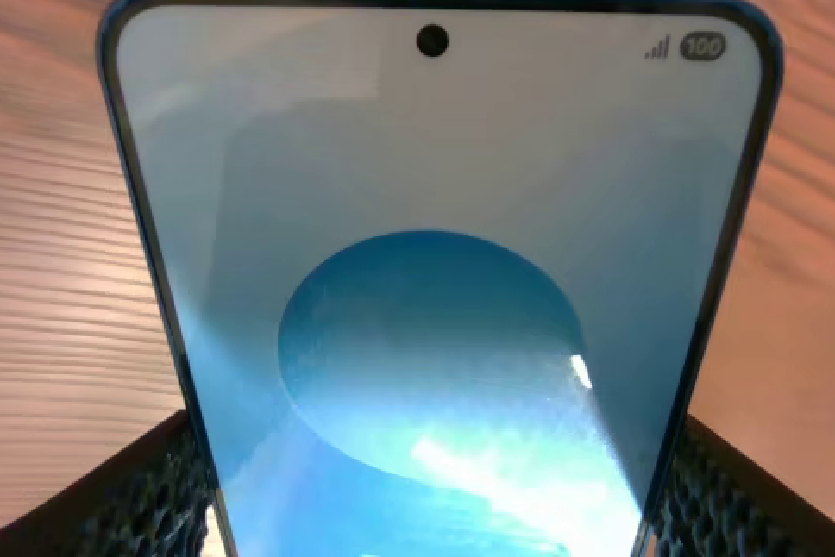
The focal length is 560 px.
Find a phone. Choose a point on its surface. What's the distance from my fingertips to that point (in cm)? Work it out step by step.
Where the fingertips would meet: at (434, 445), depth: about 9.5 cm
Phone: at (442, 166), depth: about 6.5 cm
Ahead = object depth - fingertip depth = 6.5 - 9.5 = -3.0 cm
Right of the fingertips: about 0.1 cm
Down from the fingertips: about -4.3 cm
Straight-line distance = sqrt(ahead^2 + right^2 + down^2) = sqrt((-3.0)^2 + 0.1^2 + (-4.3)^2) = 5.2 cm
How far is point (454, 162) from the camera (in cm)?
6.5
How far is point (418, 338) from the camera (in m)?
0.077
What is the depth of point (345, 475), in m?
0.089
